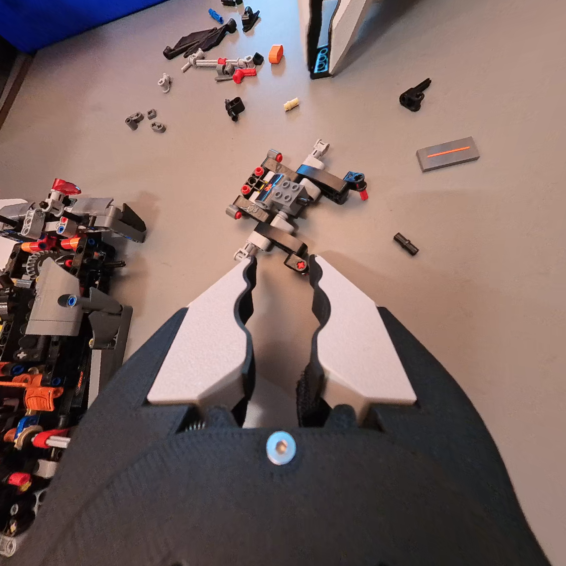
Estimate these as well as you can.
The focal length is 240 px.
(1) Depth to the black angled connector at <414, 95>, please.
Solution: 16 centimetres.
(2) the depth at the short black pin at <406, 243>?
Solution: 14 centimetres.
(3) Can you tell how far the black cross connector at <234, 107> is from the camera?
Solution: 20 centimetres.
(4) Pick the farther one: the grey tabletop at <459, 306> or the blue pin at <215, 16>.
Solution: The blue pin.
